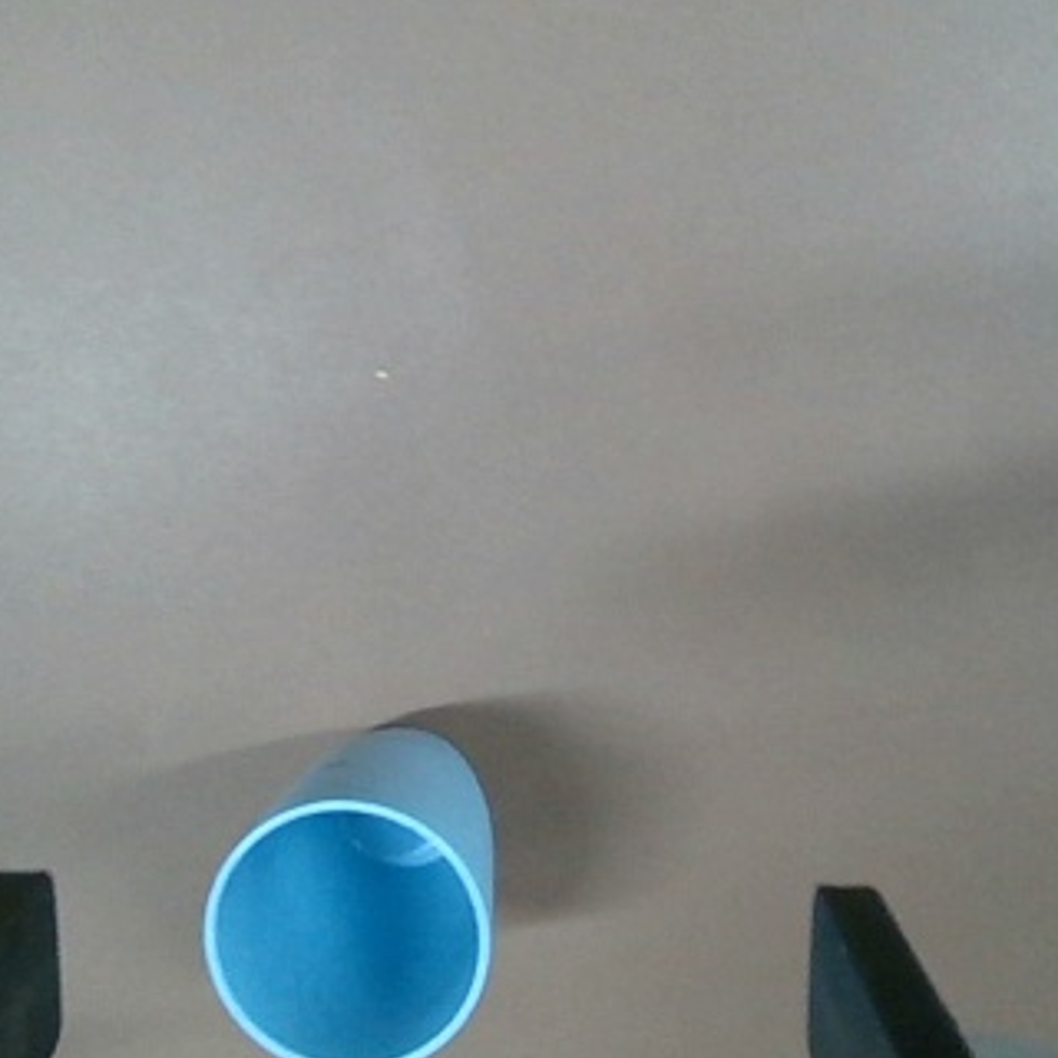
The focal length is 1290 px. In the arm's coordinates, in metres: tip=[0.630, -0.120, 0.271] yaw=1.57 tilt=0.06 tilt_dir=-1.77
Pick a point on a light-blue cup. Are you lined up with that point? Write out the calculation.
Light-blue cup: at (348, 927)
Spot straight below the gripper: (537, 591)
Offset right in the picture: about -0.062 m
Offset up in the picture: about -0.103 m
Picture right, in the arm's axes = (cos(yaw), sin(yaw)) = (cos(1.57), sin(1.57)) = (0.001, 1.000)
Picture up, in the arm's axes = (-sin(yaw), cos(yaw)) = (-1.000, 0.001)
Move = offset right * picture right + offset up * picture up = -0.062 * (0.001, 1.000) + (-0.103) * (-1.000, 0.001) = (0.103, -0.062) m
Target = tip + move = (0.630, -0.120) + (0.103, -0.062) = (0.733, -0.182) m
Distance to move = sqrt(0.103^2 + (-0.062)^2) = 0.120 m
Lined up (within 0.02 m)? 0.120 >= 0.02, so no
